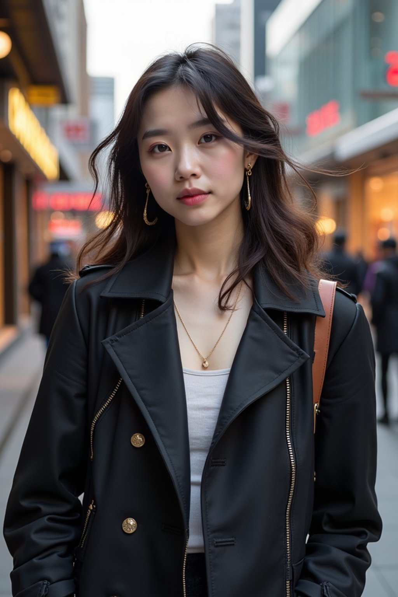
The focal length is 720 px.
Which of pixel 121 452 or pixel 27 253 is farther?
pixel 27 253

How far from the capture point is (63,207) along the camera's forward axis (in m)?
21.3

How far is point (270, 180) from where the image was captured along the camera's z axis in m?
2.04

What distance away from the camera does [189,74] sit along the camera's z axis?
5.77 feet

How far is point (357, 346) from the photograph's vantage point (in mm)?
1791

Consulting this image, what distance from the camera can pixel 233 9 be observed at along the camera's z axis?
56.9 metres

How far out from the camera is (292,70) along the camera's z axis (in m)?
32.2

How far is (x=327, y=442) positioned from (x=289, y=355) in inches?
9.6

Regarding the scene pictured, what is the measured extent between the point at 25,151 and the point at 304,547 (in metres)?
11.3

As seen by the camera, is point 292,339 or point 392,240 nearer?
point 292,339

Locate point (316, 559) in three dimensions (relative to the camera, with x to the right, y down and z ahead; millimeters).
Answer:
(287, 634, 1749)

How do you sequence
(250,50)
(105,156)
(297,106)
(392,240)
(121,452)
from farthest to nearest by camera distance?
1. (250,50)
2. (297,106)
3. (392,240)
4. (105,156)
5. (121,452)

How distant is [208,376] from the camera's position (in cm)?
179

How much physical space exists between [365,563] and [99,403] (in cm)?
78

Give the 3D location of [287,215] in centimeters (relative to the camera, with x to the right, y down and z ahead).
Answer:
(25, -24, 204)

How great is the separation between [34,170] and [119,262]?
16.2 m

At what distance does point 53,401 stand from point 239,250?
656 millimetres

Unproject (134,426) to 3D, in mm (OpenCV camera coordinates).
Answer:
(-155, 307, 1720)

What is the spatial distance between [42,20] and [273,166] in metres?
7.89

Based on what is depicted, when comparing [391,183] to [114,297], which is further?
[391,183]

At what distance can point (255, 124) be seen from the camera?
1.85m

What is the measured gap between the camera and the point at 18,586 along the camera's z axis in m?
1.72

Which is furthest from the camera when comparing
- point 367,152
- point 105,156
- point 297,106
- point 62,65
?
point 297,106
